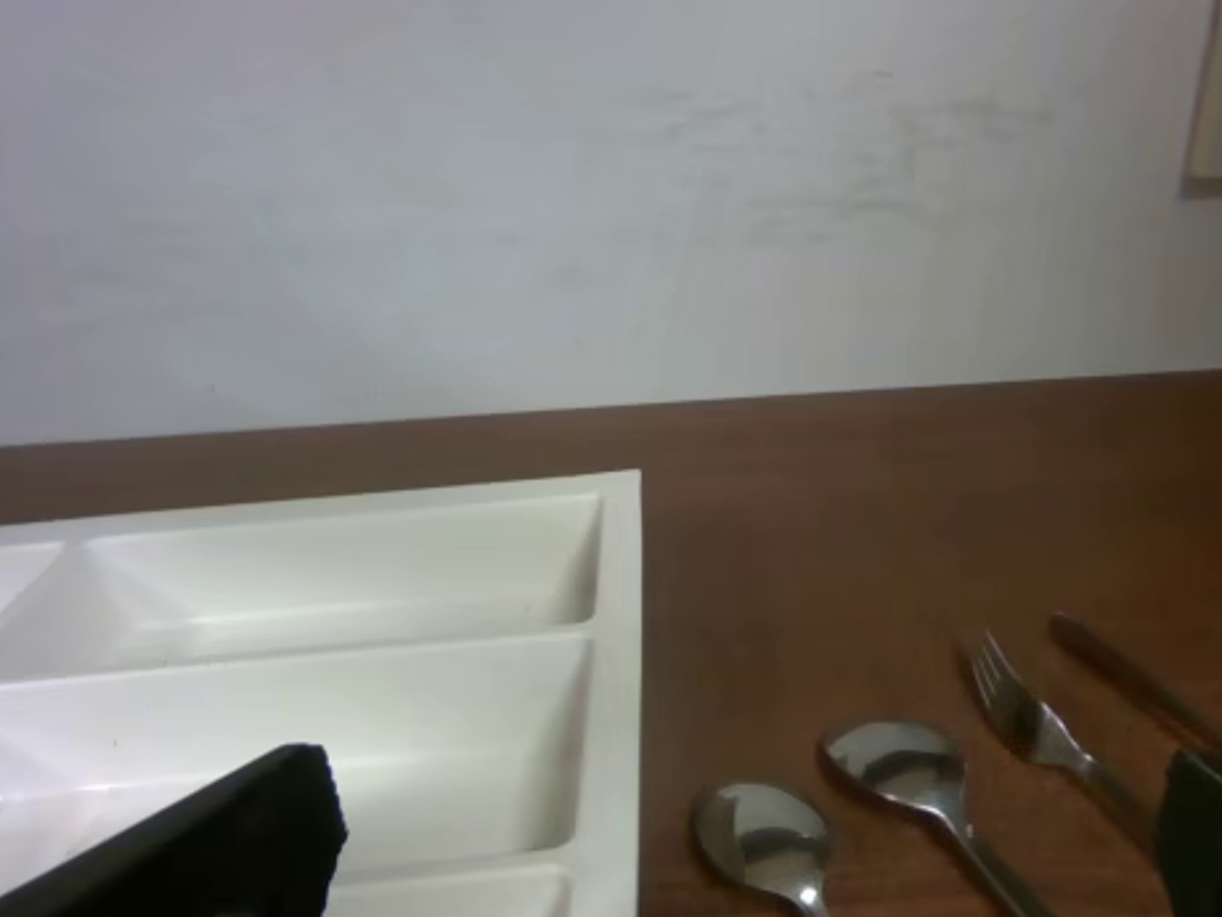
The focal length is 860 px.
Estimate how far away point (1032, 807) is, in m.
0.301
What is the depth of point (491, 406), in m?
0.619
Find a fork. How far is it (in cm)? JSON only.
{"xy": [1024, 719], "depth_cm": 33.1}
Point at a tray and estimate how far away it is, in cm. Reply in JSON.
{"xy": [104, 634], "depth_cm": 39.2}
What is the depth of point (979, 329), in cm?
60.8
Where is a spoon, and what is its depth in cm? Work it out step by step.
Pixel: (759, 830)
Edge pixels: (757, 889), (817, 811)
Apparent size = √((817 − 757)² + (889 − 811)²) = 98 px
Real size ≈ 3.5 cm
Depth = focal length × real size / apparent size = 860 × 3.5 / 98 = 30.7 cm
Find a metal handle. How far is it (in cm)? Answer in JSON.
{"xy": [1029, 910], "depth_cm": 26.4}
